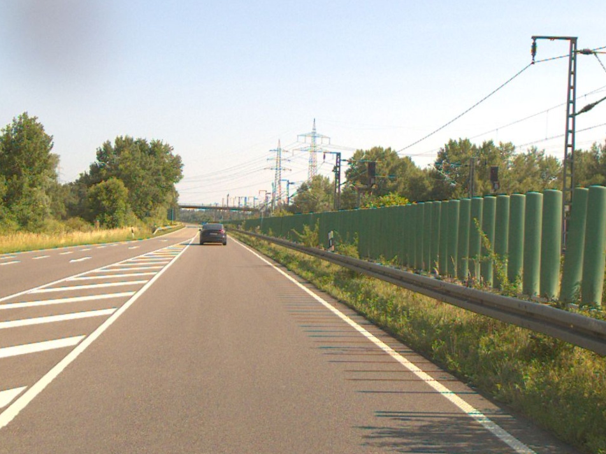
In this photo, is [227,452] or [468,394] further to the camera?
[468,394]

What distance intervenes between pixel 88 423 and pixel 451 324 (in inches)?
292

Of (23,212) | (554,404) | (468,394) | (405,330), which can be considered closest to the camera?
(554,404)

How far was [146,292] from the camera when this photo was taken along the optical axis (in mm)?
22116

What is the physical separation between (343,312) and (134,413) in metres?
9.90

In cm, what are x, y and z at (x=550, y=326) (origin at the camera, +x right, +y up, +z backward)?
(260, -99, -1102)

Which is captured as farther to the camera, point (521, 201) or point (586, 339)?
point (521, 201)

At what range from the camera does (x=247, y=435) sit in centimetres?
747

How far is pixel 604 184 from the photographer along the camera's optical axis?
10.7 m

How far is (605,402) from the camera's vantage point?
8782mm

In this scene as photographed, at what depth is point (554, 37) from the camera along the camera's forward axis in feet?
123

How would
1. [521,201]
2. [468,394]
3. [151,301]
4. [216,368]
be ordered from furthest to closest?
1. [151,301]
2. [521,201]
3. [216,368]
4. [468,394]

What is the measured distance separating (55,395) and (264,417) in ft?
6.72

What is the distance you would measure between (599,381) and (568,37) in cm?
2966

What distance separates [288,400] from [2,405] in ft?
8.15

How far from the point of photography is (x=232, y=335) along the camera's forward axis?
45.9ft

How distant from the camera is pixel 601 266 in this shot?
1065cm

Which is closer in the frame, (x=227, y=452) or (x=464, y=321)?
(x=227, y=452)

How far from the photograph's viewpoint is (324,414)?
27.6 ft

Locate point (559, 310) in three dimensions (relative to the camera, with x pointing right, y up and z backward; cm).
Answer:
(258, -80, -1055)

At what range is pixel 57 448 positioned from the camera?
22.5 ft

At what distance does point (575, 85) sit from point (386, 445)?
3236 cm

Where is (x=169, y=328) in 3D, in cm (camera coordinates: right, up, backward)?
(-194, -140, -1488)
